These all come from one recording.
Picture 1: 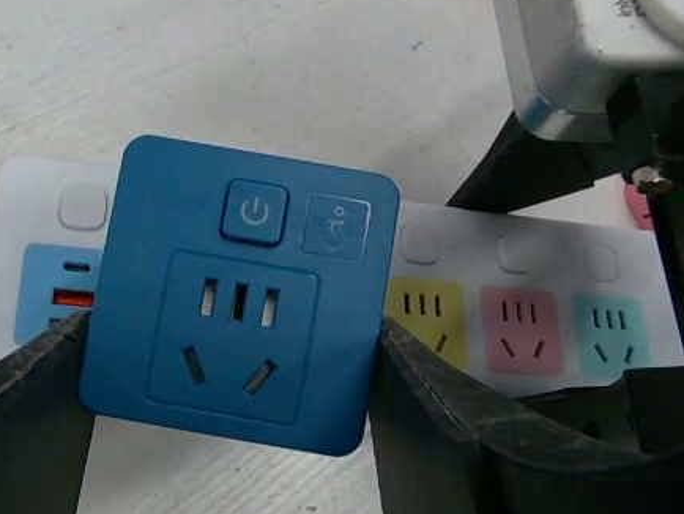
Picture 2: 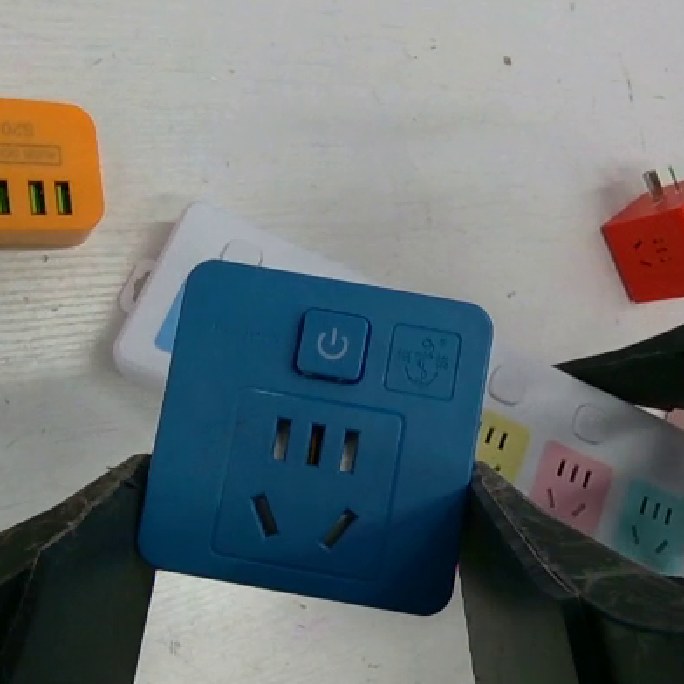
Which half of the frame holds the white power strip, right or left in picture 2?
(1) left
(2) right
2
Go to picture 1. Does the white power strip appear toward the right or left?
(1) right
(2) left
1
